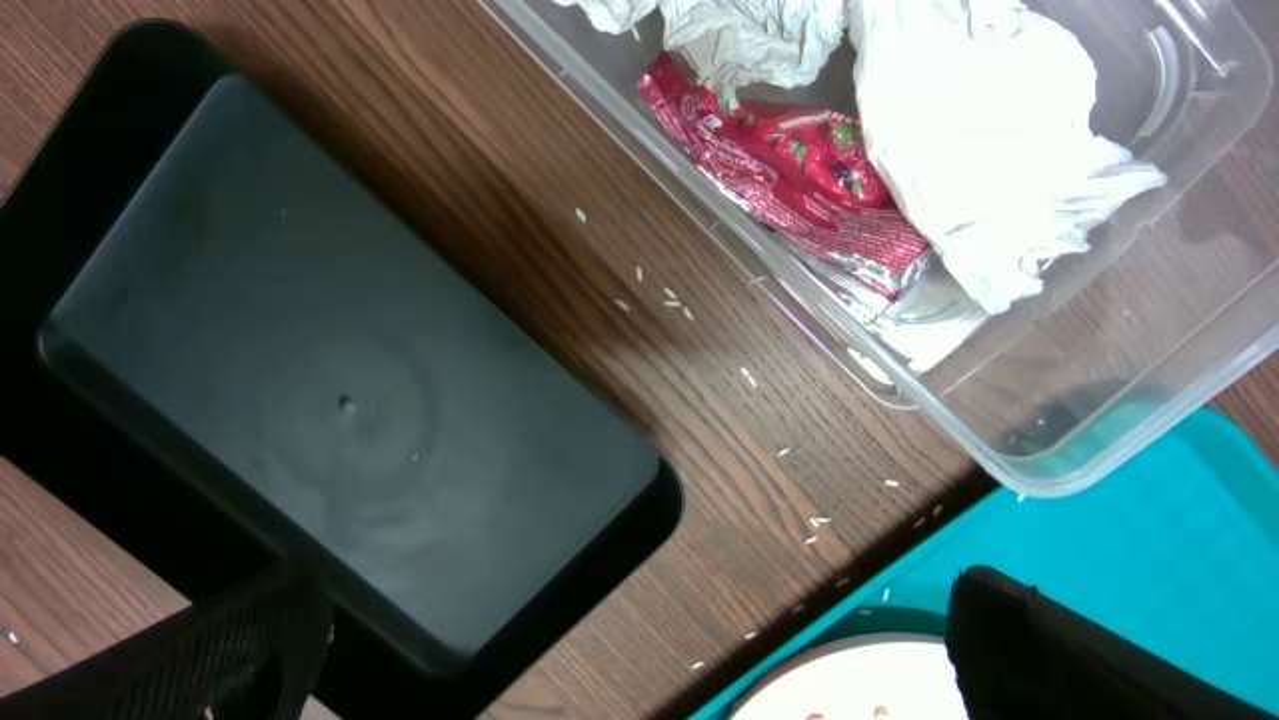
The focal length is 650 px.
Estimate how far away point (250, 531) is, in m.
0.306
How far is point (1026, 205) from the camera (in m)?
0.229
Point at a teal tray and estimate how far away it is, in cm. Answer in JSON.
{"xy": [1148, 551], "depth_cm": 28.9}
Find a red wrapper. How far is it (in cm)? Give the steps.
Pixel: (780, 153)
Edges: (656, 62), (926, 254)
Size in the image = sqrt((926 - 656)^2 + (254 - 62)^2) = 331 px
Physical size: about 12.0 cm
Depth = focal length * physical size / size in the image = 650 * 12.0 / 331 = 23.6 cm
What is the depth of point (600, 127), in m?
0.263
